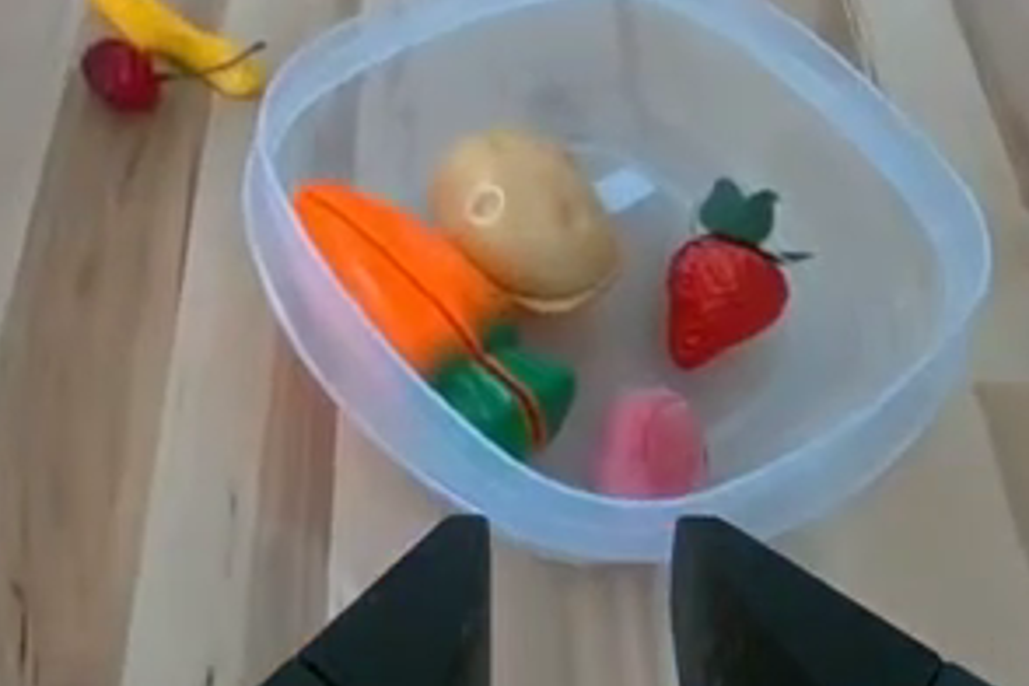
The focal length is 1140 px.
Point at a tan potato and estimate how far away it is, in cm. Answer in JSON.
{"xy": [526, 222], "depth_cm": 28.3}
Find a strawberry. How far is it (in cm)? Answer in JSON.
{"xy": [726, 274], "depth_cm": 29.0}
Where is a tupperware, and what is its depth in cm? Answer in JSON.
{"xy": [603, 40], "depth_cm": 39.0}
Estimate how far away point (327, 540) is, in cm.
27.8
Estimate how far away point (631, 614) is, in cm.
27.6
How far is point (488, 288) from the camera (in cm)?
28.2
